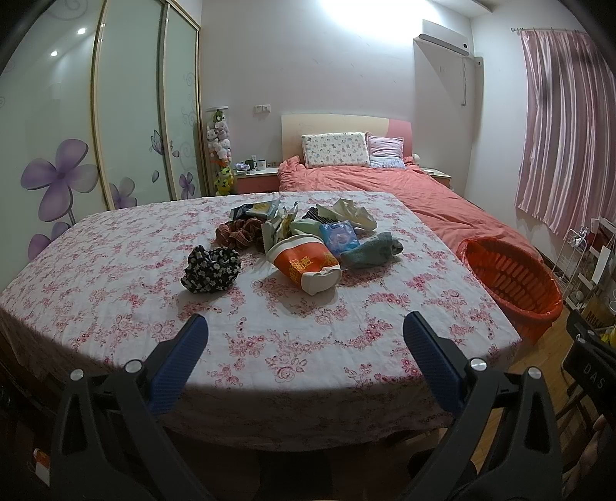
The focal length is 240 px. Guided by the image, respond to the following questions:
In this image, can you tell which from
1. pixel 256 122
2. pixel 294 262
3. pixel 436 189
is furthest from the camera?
pixel 256 122

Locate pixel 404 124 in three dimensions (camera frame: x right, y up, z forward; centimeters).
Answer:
(112.4, 146.3, 227.5)

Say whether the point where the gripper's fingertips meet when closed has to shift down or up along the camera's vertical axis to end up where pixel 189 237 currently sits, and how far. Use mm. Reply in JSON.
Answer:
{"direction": "up", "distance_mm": 65}

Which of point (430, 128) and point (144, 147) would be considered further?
point (430, 128)

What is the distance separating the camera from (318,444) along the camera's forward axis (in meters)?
0.236

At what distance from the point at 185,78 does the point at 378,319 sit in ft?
8.147

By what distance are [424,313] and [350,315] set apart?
0.096 m

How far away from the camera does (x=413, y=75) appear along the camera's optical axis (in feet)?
6.609

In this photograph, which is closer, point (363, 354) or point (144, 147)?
point (363, 354)

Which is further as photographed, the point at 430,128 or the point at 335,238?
the point at 430,128

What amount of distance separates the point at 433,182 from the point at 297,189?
4.186ft

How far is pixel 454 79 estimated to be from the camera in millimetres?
2010

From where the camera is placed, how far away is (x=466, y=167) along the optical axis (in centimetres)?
263.9

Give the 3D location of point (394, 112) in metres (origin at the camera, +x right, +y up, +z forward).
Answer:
(1.003, 1.608, 2.255)

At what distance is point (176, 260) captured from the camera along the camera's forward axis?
0.370 m

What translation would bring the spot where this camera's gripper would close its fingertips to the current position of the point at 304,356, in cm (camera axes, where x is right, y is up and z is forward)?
(-0.2, -6.9, 9.1)

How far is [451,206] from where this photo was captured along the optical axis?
1.367m

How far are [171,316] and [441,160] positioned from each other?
3.285 metres

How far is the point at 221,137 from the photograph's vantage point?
208.9 cm

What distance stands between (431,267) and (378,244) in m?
0.104

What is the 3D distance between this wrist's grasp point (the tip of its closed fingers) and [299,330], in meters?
0.132

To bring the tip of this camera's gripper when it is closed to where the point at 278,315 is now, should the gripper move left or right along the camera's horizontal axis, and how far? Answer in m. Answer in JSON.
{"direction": "left", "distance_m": 0.033}

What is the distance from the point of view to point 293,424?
0.207 metres

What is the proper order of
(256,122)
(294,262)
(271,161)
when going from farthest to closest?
(271,161) > (256,122) > (294,262)

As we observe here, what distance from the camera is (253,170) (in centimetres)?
225.0

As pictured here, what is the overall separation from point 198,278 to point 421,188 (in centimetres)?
185.5

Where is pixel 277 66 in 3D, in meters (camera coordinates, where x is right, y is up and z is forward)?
(-0.309, 1.952, 1.913)
